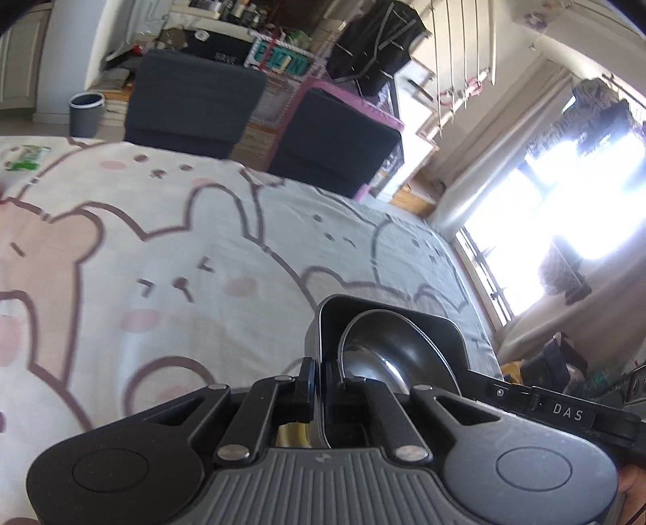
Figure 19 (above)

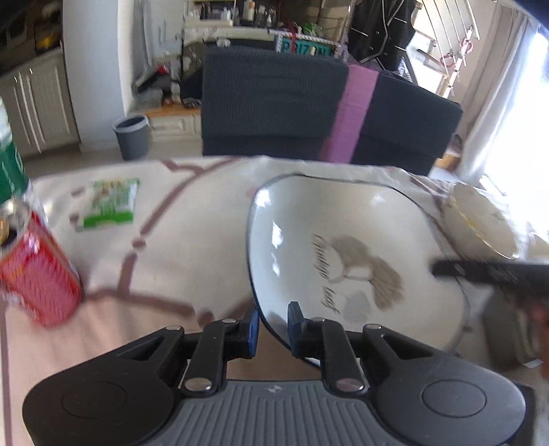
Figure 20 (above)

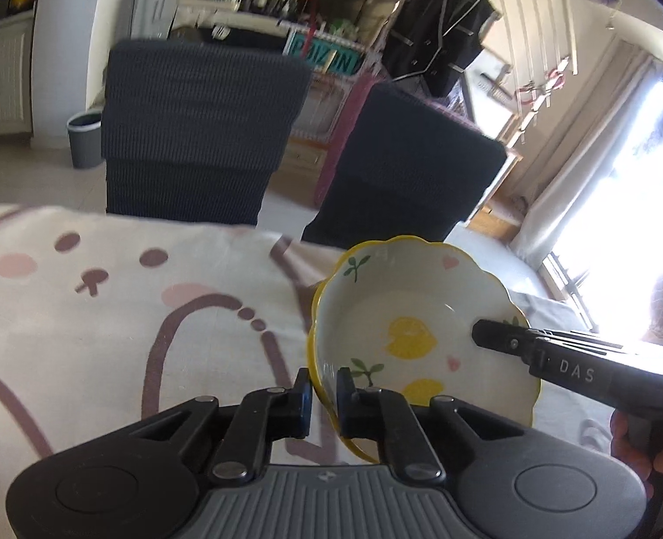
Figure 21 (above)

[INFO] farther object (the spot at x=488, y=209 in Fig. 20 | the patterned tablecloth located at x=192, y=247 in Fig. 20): The spot at x=488, y=209 in Fig. 20.
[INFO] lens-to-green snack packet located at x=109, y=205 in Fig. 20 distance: 23 cm.
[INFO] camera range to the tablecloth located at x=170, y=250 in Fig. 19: 36 cm.
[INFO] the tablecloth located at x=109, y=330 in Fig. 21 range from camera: 19 cm.
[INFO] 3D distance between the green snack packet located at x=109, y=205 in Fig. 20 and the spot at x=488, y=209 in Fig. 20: 55 cm.
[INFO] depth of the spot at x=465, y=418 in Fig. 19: 8 cm.
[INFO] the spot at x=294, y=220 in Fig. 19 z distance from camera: 52 cm.
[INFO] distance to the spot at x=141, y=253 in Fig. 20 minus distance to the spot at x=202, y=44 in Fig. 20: -101 cm.
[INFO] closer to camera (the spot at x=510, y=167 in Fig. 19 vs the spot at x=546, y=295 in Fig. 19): The spot at x=546, y=295 in Fig. 19.
